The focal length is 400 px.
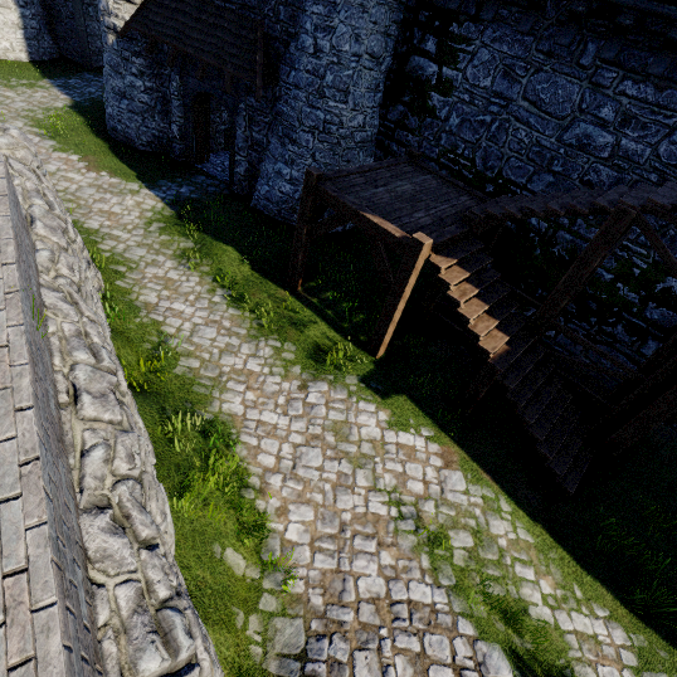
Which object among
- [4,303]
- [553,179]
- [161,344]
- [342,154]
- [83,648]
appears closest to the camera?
[83,648]

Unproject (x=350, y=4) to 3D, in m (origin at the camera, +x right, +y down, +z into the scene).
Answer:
(0.27, -8.11, 9.90)

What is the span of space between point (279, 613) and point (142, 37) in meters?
17.7

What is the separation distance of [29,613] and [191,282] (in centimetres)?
972

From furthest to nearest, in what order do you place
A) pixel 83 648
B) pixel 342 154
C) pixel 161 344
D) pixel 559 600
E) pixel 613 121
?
pixel 342 154 → pixel 613 121 → pixel 161 344 → pixel 559 600 → pixel 83 648

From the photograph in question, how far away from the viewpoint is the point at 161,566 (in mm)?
3134

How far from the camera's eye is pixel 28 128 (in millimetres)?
15084

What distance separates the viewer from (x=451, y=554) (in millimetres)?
6660

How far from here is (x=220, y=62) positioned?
1197 centimetres

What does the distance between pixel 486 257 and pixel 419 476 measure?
487 cm

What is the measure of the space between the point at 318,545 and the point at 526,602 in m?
3.42

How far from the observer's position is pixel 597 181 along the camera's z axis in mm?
9938

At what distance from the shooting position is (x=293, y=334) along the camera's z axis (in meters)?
9.86

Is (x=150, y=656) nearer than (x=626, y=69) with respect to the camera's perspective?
Yes

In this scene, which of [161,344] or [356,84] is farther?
[356,84]

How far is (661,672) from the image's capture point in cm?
613

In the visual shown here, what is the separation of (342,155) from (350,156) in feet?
0.90

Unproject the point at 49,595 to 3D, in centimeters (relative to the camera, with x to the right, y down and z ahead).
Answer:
(-129, 115, 175)

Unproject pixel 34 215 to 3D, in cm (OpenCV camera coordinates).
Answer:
(-414, -166, 537)

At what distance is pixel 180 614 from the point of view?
2896 mm

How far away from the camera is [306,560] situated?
6.13 metres

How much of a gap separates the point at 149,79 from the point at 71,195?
566 centimetres

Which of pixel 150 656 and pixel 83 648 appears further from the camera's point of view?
pixel 150 656
